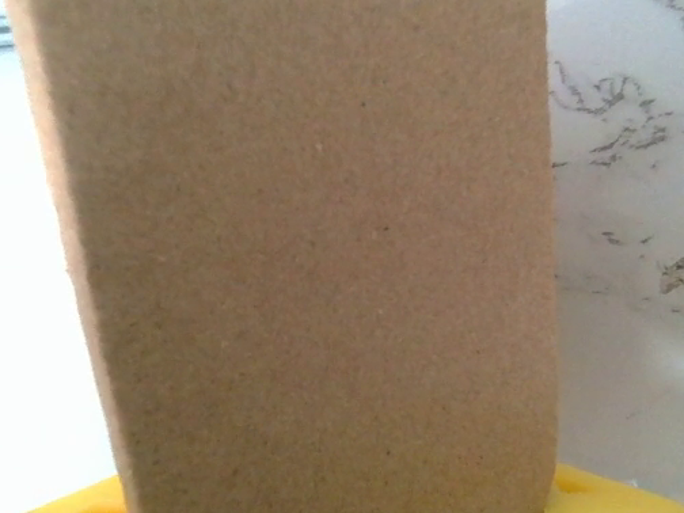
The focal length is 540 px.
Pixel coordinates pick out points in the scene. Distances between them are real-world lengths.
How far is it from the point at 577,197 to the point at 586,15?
37 mm

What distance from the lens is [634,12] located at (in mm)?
95

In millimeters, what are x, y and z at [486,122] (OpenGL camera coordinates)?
(17, 15, -61)

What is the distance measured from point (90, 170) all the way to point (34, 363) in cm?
76.4

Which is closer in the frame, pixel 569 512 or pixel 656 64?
pixel 569 512

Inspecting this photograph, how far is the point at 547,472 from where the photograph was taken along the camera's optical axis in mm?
68

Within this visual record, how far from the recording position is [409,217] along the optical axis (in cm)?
5.9

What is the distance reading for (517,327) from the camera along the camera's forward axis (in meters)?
0.066

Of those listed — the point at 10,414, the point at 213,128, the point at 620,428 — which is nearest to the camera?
the point at 213,128

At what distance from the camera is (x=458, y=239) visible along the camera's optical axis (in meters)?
0.061

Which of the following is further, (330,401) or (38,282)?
(38,282)

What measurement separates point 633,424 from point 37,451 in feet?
2.490

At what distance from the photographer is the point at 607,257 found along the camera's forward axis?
115 millimetres

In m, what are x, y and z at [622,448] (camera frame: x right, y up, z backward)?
(0.070, -0.048, -0.127)

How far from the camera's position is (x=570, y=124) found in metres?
0.113

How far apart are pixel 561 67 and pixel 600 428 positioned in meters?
0.088

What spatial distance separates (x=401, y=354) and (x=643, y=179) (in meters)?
0.072

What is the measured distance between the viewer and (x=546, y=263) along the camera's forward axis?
2.58 inches

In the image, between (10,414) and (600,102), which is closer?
(600,102)

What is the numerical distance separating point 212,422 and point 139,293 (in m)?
0.015

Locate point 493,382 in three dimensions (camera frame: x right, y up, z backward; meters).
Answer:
(0.019, -0.016, -0.065)

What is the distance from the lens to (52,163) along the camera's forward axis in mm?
49

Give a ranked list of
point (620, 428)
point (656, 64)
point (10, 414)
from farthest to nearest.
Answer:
point (10, 414) > point (620, 428) > point (656, 64)
